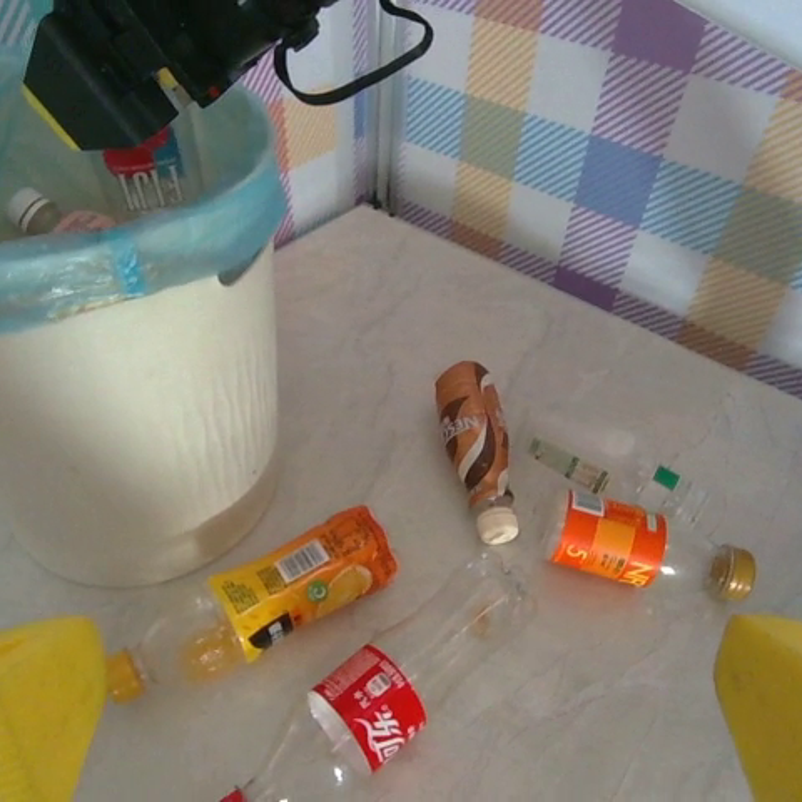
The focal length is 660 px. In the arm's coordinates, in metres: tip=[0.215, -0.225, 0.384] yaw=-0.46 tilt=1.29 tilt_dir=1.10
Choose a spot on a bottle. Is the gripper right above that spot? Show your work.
Bottle: pixel (371, 705)
Spot straight below the gripper: below the picture
Offset right in the picture ≈ -0.006 m
Offset up in the picture ≈ 0.121 m
Picture right, in the arm's axes = (cos(yaw), sin(yaw)) = (cos(-0.46), sin(-0.46)) = (0.896, -0.444)
Picture up, in the arm's axes = (-sin(yaw), cos(yaw)) = (0.444, 0.896)
Move = offset right · picture right + offset up · picture up = -0.006 · (0.896, -0.444) + 0.121 · (0.444, 0.896) = (0.048, 0.111) m
New position = tip + move = (0.215, -0.225) + (0.048, 0.111) = (0.263, -0.114) m
Length of the move = √(0.048² + 0.111²) = 0.121 m
Lined up (within 0.02 m)? 0.121 ≥ 0.02, so no
